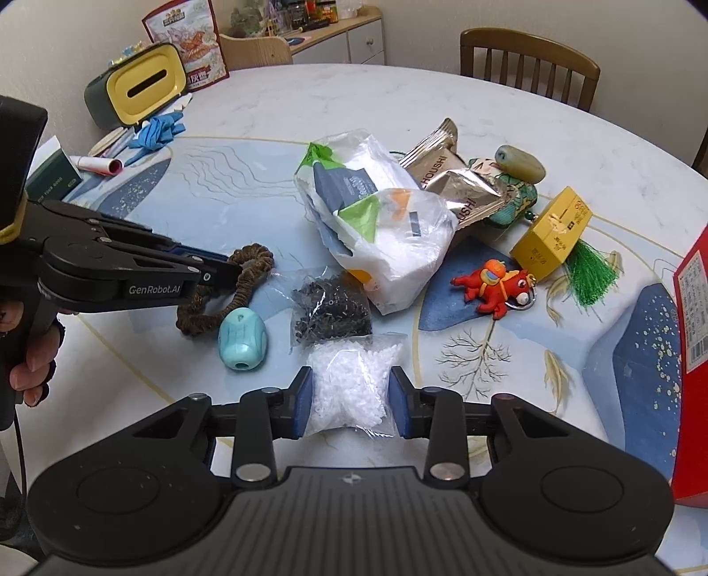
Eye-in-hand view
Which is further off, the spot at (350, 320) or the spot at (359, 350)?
spot at (350, 320)
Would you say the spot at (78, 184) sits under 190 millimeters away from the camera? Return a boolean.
False
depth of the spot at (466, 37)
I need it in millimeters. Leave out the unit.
714
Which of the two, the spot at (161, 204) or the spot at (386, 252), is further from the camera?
spot at (161, 204)
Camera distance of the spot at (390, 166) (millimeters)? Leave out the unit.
205
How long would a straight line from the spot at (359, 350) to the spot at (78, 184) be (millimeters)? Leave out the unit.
598
